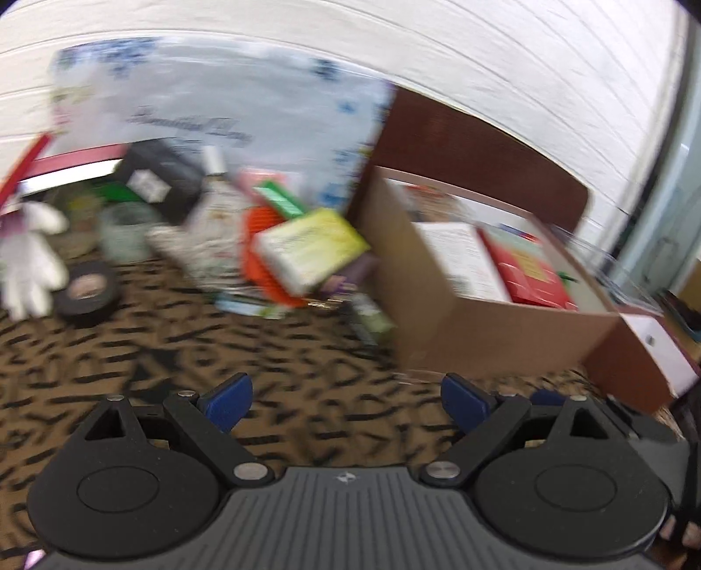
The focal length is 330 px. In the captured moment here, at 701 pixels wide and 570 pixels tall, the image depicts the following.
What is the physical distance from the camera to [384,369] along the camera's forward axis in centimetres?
29.2

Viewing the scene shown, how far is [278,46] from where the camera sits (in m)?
0.292

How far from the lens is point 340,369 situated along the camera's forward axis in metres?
0.276

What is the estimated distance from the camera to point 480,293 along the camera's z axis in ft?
0.823

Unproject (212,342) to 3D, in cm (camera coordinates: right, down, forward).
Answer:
(-11.1, 3.7, 25.4)

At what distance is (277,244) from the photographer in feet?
0.928

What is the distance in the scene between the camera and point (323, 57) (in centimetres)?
32.7

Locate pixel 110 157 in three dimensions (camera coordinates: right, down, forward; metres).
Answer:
(-0.256, -0.152, 0.261)

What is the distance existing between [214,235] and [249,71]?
8.40 inches

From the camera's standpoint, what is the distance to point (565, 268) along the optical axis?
401 mm

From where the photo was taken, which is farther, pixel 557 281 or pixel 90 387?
pixel 557 281

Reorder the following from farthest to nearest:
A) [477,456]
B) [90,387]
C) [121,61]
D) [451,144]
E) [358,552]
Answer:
[451,144]
[121,61]
[90,387]
[477,456]
[358,552]

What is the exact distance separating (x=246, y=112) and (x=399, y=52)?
0.215 m

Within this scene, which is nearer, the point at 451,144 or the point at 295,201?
the point at 295,201

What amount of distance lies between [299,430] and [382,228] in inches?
9.47

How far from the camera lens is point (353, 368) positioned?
0.281 meters

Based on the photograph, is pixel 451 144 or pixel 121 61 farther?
pixel 451 144

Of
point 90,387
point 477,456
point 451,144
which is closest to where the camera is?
point 477,456

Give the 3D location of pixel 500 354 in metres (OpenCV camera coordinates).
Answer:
(0.149, 0.054, 0.284)

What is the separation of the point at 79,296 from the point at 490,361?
38.9cm

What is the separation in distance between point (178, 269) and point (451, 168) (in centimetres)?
38.0

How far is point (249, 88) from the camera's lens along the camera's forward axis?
1.028ft

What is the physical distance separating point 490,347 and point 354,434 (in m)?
0.143
